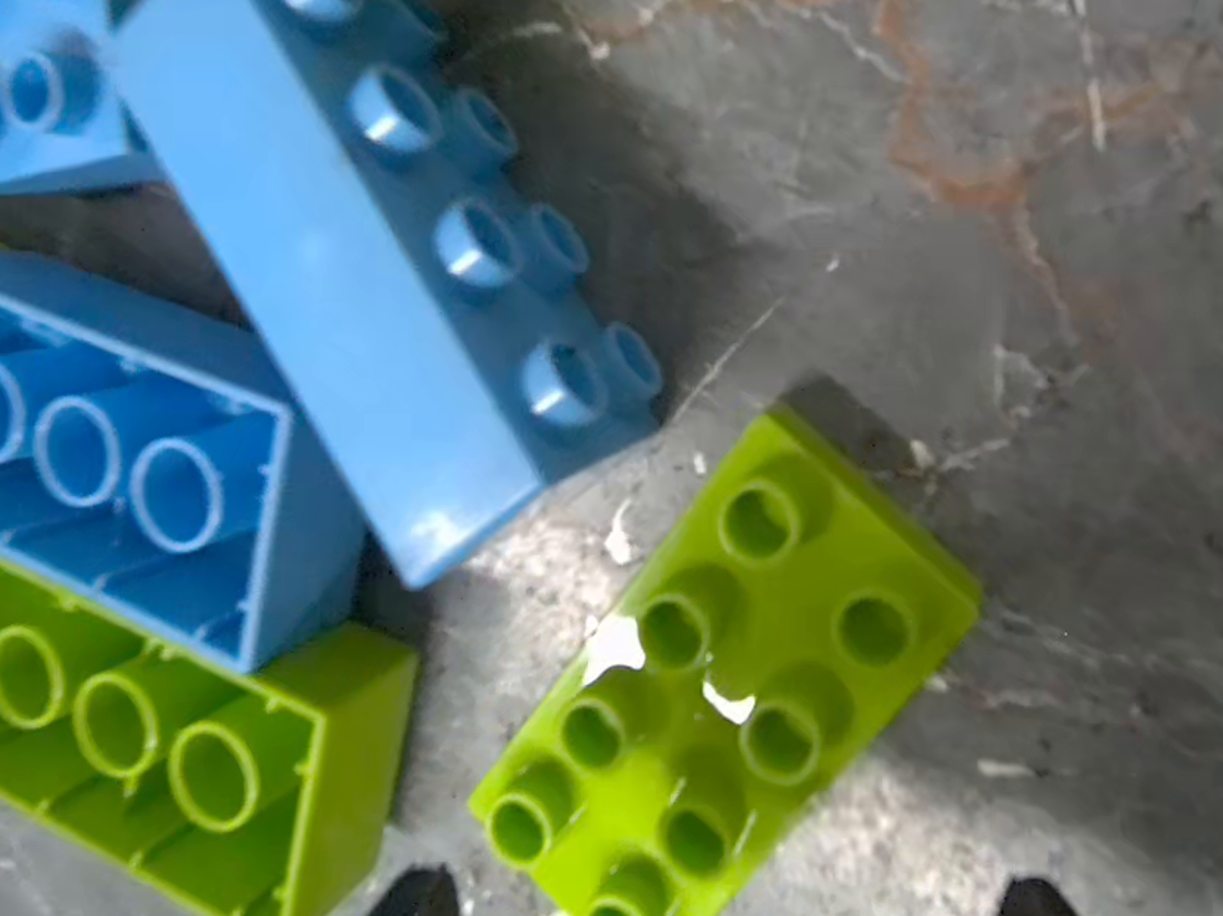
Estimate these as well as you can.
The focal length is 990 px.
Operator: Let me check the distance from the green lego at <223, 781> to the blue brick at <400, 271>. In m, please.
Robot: 0.073 metres or so.
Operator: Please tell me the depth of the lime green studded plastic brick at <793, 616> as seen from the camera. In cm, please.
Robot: I'd estimate 10.9 centimetres.
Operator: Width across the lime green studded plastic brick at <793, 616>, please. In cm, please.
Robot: I'd estimate 3.0 centimetres.
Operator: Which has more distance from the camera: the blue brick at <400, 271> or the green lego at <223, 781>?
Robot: I think the green lego.
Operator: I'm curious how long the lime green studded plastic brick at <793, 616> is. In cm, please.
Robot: That's around 6.3 centimetres.
